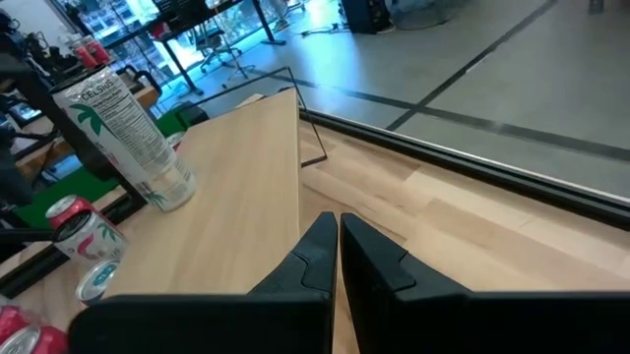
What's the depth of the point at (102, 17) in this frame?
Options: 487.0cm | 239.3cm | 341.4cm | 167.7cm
239.3cm
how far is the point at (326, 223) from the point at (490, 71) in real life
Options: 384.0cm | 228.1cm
228.1cm
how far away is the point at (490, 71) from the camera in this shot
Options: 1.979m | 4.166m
1.979m
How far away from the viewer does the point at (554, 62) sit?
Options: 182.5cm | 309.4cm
182.5cm
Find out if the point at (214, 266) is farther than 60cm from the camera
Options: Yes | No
No
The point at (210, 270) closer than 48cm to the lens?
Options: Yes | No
Yes
